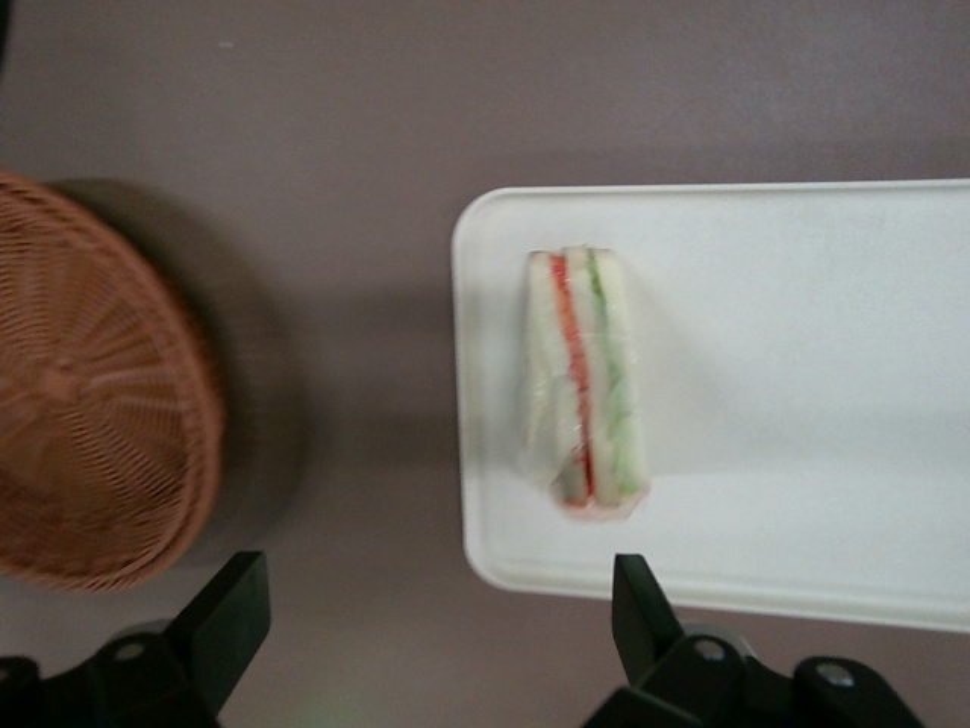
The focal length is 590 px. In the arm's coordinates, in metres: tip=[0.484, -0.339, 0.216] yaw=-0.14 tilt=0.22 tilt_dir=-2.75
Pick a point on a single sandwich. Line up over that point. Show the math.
Single sandwich: pixel (584, 382)
Going straight down, the gripper lands at: (526, 375)
Gap right in the picture ≈ 0.034 m
Gap up in the picture ≈ 0.010 m
Picture right, in the arm's axes = (cos(yaw), sin(yaw)) = (cos(-0.14), sin(-0.14)) = (0.990, -0.140)
Picture up, in the arm's axes = (-sin(yaw), cos(yaw)) = (0.140, 0.990)
Move = gap right × picture right + gap up × picture up = 0.034 × (0.990, -0.140) + 0.010 × (0.140, 0.990) = (0.035, 0.005) m
New position = tip + move = (0.484, -0.339) + (0.035, 0.005) = (0.519, -0.334) m
Distance to move = √(0.035² + 0.005²) = 0.035 m
Lined up before moving (within 0.02 m)? 0.035 ≥ 0.02, so no
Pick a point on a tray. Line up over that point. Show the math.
Tray: pixel (788, 381)
Going straight down, the gripper lands at: (526, 375)
Gap right in the picture ≈ 0.151 m
Gap up in the picture ≈ -0.004 m
Picture right, in the arm's axes = (cos(yaw), sin(yaw)) = (cos(-0.14), sin(-0.14)) = (0.990, -0.140)
Picture up, in the arm's axes = (-sin(yaw), cos(yaw)) = (0.140, 0.990)
Move = gap right × picture right + gap up × picture up = 0.151 × (0.990, -0.140) + (-0.004) × (0.140, 0.990) = (0.149, -0.025) m
New position = tip + move = (0.484, -0.339) + (0.149, -0.025) = (0.633, -0.364) m
Distance to move = √(0.149² + (-0.025)²) = 0.151 m
Lined up before moving (within 0.02 m)? 0.151 ≥ 0.02, so no
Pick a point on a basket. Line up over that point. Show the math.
Basket: pixel (91, 410)
Going straight down, the gripper lands at: (526, 375)
Gap right in the picture ≈ -0.313 m
Gap up in the picture ≈ -0.043 m
Picture right, in the arm's axes = (cos(yaw), sin(yaw)) = (cos(-0.14), sin(-0.14)) = (0.990, -0.140)
Picture up, in the arm's axes = (-sin(yaw), cos(yaw)) = (0.140, 0.990)
Move = gap right × picture right + gap up × picture up = -0.313 × (0.990, -0.140) + (-0.043) × (0.140, 0.990) = (-0.316, 0.001) m
New position = tip + move = (0.484, -0.339) + (-0.316, 0.001) = (0.168, -0.338) m
Distance to move = √((-0.316)² + 0.001²) = 0.316 m
Lined up before moving (within 0.02 m)? 0.316 ≥ 0.02, so no
